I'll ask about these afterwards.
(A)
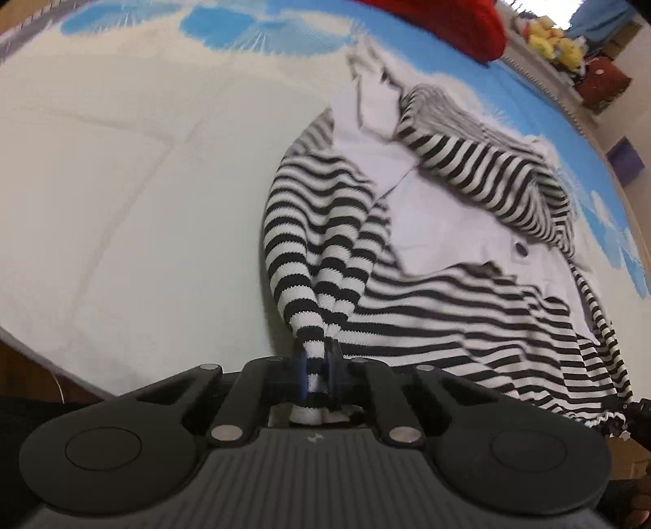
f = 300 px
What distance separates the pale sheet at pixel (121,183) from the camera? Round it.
roughly 8 inches
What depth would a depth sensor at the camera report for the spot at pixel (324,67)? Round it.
roughly 13 inches
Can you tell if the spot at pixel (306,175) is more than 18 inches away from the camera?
no
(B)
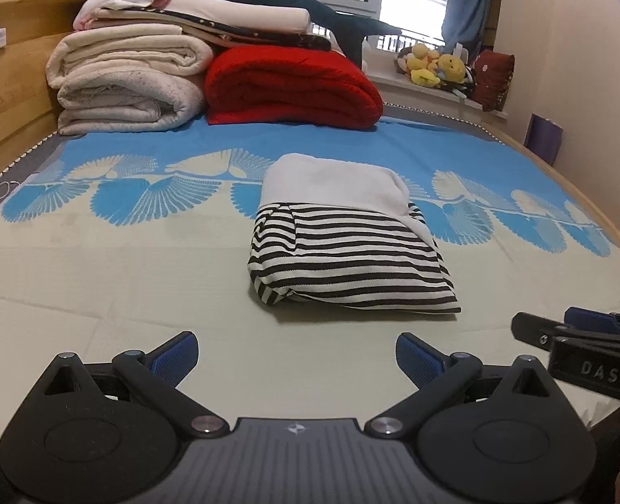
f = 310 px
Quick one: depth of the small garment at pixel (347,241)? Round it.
roughly 14 inches
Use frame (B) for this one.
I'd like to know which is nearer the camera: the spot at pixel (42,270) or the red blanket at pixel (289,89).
the spot at pixel (42,270)
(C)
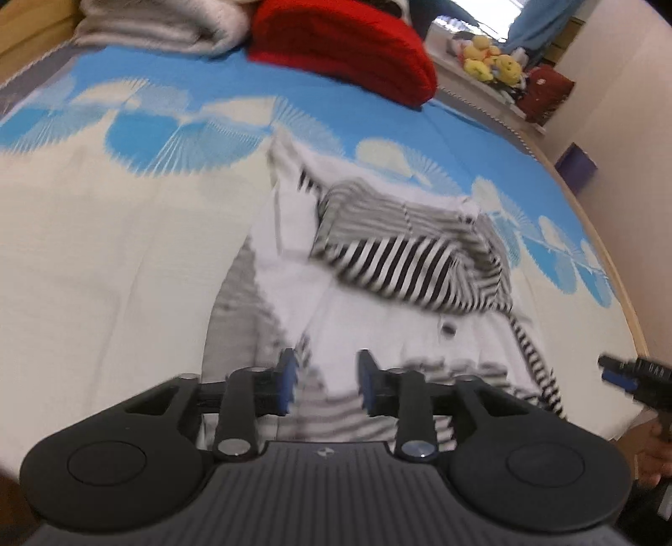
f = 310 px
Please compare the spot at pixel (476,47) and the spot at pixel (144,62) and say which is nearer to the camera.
the spot at pixel (144,62)
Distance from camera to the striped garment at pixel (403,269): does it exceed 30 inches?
no
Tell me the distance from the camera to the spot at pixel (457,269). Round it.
roughly 16 inches
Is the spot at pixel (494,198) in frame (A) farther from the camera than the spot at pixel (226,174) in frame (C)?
no
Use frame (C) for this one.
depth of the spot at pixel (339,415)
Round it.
roughly 11 inches
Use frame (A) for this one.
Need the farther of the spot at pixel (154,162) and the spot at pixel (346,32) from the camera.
the spot at pixel (346,32)
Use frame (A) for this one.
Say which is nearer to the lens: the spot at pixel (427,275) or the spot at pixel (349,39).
the spot at pixel (427,275)
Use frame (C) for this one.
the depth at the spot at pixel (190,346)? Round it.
roughly 11 inches
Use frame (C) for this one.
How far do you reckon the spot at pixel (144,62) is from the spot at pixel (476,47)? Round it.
roughly 58 inches
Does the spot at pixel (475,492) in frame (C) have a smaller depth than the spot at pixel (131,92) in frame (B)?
yes
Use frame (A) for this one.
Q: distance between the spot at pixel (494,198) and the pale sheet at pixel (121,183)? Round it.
roughly 15 inches
